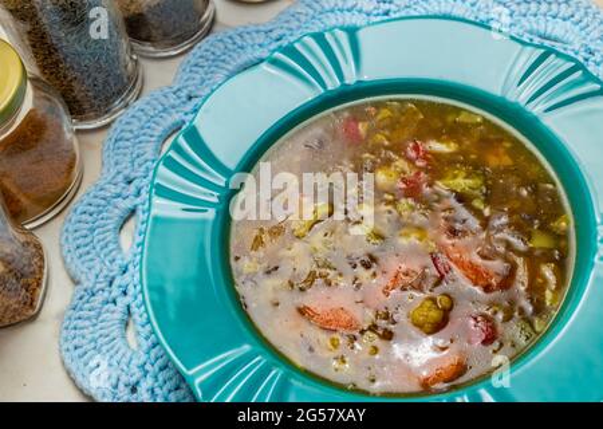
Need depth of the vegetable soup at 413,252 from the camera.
roughly 65.3 cm
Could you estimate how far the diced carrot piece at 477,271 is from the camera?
roughly 64.4 cm
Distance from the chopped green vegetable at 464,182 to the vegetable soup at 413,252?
roughly 4.3 cm
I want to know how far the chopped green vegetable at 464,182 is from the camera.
roughly 67.0 cm
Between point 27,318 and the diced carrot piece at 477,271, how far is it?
roughly 21.0 cm
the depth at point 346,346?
roughly 63.1 cm
